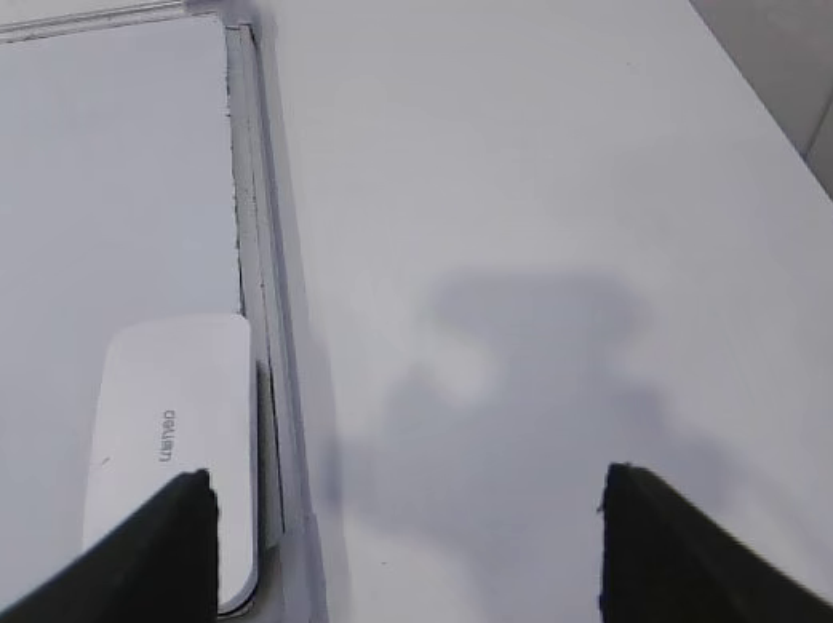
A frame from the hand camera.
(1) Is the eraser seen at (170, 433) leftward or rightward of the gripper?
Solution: left
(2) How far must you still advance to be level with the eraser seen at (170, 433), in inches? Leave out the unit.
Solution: 6.6
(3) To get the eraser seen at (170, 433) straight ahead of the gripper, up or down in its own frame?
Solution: down
